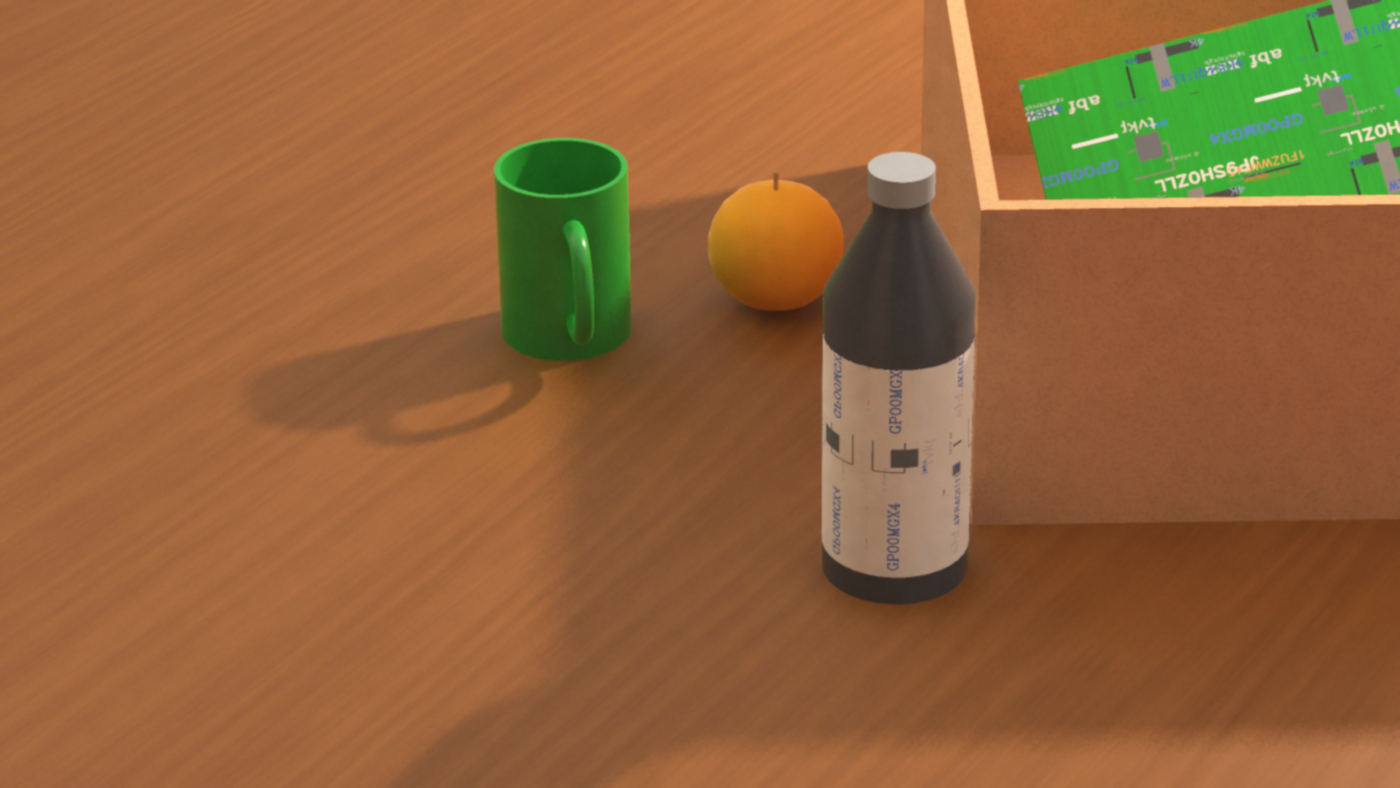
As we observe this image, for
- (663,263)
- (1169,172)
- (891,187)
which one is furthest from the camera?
(663,263)

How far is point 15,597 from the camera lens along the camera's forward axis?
1.68 m

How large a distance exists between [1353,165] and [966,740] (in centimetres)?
40.5

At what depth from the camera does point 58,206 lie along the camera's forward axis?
202.5 centimetres

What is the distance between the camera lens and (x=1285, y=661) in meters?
1.62

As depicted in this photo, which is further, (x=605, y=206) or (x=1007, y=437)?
(x=605, y=206)

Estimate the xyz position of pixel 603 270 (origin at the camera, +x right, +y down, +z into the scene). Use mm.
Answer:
(-50, -64, 1847)

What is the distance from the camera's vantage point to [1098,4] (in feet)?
6.60

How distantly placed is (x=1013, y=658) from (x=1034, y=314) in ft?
0.53

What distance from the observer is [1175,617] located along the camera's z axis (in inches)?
65.02

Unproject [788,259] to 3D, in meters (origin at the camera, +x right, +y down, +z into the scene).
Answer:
(0.046, -0.070, 1.868)

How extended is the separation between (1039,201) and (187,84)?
27.70 inches

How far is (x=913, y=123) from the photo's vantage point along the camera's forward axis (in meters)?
2.10

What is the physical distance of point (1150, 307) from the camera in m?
1.66

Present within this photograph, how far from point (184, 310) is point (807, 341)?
0.33m

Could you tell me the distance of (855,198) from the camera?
6.632 ft

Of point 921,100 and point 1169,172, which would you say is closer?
point 1169,172
